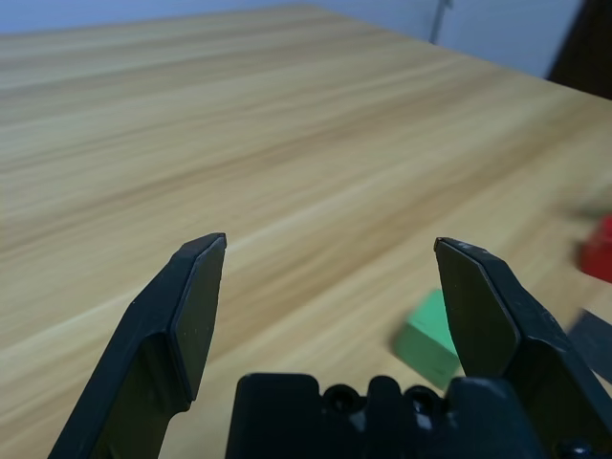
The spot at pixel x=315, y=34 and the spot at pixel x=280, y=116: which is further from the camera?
In terms of distance to the camera, between the spot at pixel x=315, y=34 and the spot at pixel x=280, y=116 the larger belongs to the spot at pixel x=315, y=34.
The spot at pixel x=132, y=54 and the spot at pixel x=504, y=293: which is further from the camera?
In terms of distance to the camera, between the spot at pixel x=132, y=54 and the spot at pixel x=504, y=293 the larger belongs to the spot at pixel x=132, y=54.
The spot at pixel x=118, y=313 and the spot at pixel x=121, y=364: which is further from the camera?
In terms of distance to the camera, between the spot at pixel x=118, y=313 and the spot at pixel x=121, y=364 the larger belongs to the spot at pixel x=118, y=313.
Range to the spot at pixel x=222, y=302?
The picture puts the spot at pixel x=222, y=302 at a depth of 27.5 centimeters.
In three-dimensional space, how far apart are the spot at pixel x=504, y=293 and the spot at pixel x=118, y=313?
Taking depth into account, the spot at pixel x=504, y=293 and the spot at pixel x=118, y=313 are 25.2 centimeters apart.
